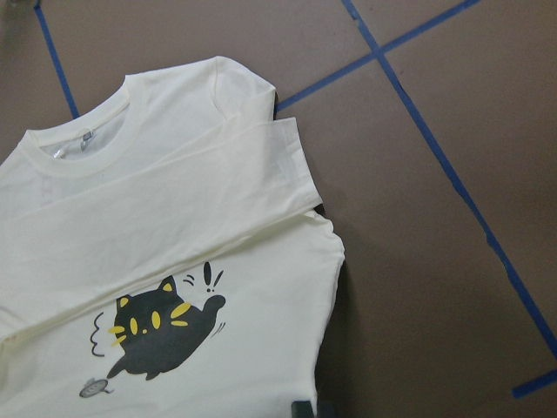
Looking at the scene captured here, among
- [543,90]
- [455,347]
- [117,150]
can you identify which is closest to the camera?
[455,347]

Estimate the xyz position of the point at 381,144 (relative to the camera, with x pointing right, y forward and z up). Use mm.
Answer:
(120, 474, 74)

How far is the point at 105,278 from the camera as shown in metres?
0.506

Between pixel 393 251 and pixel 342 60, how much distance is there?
0.243 meters

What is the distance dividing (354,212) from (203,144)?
8.32 inches

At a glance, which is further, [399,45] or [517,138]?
[399,45]

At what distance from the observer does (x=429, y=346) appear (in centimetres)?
42.4

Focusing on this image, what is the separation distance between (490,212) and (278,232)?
0.234 m

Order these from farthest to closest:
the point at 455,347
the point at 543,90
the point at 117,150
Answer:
the point at 117,150 → the point at 543,90 → the point at 455,347

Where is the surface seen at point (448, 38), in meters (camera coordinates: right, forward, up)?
(0.202, 0.479, 0.202)

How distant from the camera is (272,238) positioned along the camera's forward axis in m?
0.475

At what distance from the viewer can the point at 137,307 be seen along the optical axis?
49.0 cm

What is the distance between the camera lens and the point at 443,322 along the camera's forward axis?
42.6 cm

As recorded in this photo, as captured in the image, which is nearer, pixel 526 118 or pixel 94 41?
pixel 526 118

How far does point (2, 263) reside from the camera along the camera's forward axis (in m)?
0.542

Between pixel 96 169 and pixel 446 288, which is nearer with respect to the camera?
pixel 446 288

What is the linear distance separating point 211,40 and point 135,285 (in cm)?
33.8

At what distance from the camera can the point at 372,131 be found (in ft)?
1.570

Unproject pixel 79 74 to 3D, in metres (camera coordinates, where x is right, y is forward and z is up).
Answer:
(-0.290, 0.583, 0.193)

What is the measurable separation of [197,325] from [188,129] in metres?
0.248

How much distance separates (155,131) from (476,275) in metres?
0.428

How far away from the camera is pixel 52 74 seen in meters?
0.593

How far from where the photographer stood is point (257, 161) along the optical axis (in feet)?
1.633
